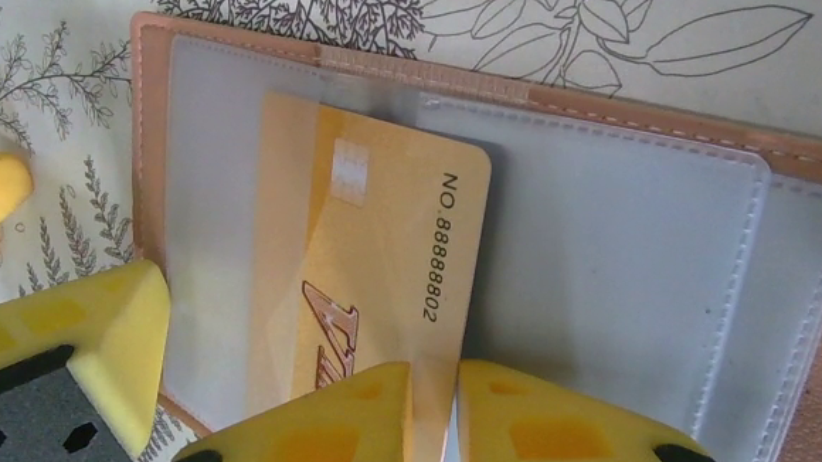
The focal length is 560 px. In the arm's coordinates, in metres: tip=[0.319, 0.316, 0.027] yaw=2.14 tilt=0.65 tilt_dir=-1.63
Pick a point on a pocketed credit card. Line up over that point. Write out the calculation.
Pocketed credit card: at (372, 204)
Going straight down, the gripper lands at: (446, 378)
Gap right in the picture: about -0.015 m
Gap up in the picture: about 0.030 m
Picture right, in the arm's axes = (cos(yaw), sin(yaw)) = (cos(2.14), sin(2.14)) = (-0.539, 0.842)
Picture up, in the arm's axes = (-sin(yaw), cos(yaw)) = (-0.842, -0.539)
Move = gap right * picture right + gap up * picture up = -0.015 * (-0.539, 0.842) + 0.030 * (-0.842, -0.539) = (-0.017, -0.029) m
Goal = tip + move = (0.319, 0.316) + (-0.017, -0.029) = (0.302, 0.287) m
Length of the move = sqrt((-0.017)^2 + (-0.029)^2) = 0.034 m
Lined up already (within 0.02 m)? 0.034 >= 0.02, so no
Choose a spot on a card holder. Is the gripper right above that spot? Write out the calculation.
Card holder: at (661, 268)
Going straight down, the gripper lands at: (446, 378)
Gap right in the picture: about 0.034 m
Gap up in the picture: about 0.021 m
Picture right, in the arm's axes = (cos(yaw), sin(yaw)) = (cos(2.14), sin(2.14)) = (-0.539, 0.842)
Picture up, in the arm's axes = (-sin(yaw), cos(yaw)) = (-0.842, -0.539)
Move = gap right * picture right + gap up * picture up = 0.034 * (-0.539, 0.842) + 0.021 * (-0.842, -0.539) = (-0.036, 0.017) m
Goal = tip + move = (0.319, 0.316) + (-0.036, 0.017) = (0.283, 0.333) m
Length of the move = sqrt((-0.036)^2 + 0.017^2) = 0.040 m
Lined up (within 0.02 m)? 0.040 >= 0.02, so no
